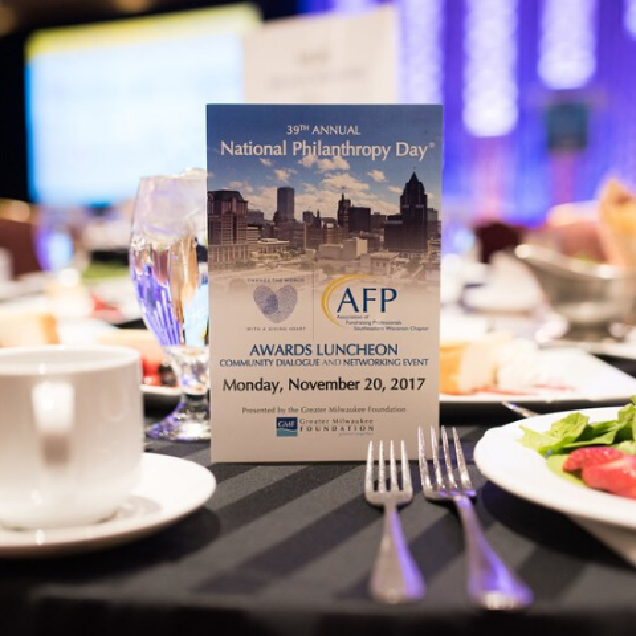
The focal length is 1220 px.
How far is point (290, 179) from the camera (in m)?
0.750
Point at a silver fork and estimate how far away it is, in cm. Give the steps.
Location: (478, 549)
Endpoints: (420, 427), (508, 610)
Apparent size = sqrt((508 - 420)^2 + (610 - 427)^2) = 203 px
Actual size ≈ 9.0 cm
Depth = focal length * actual size / apparent size = 1220 * 9.0 / 203 = 54.1 cm
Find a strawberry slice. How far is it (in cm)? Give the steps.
Location: (591, 457)
Endpoints: (563, 464), (620, 451)
Apparent size = sqrt((620 - 563)^2 + (464 - 451)^2) = 58 px
Actual size ≈ 3.1 cm
Depth = focal length * actual size / apparent size = 1220 * 3.1 / 58 = 65.2 cm
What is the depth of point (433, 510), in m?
0.651
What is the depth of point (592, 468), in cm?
63.0
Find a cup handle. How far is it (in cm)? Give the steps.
Location: (54, 419)
Endpoints: (52, 380), (56, 467)
Apparent size = sqrt((56 - 52)^2 + (467 - 380)^2) = 87 px
Actual size ≈ 4.2 cm
Depth = focal length * actual size / apparent size = 1220 * 4.2 / 87 = 58.9 cm
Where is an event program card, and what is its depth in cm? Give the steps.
Location: (323, 280)
Endpoints: (313, 460), (329, 107)
Apparent size = sqrt((329 - 313)^2 + (460 - 107)^2) = 353 px
Actual size ≈ 21.9 cm
Depth = focal length * actual size / apparent size = 1220 * 21.9 / 353 = 75.7 cm
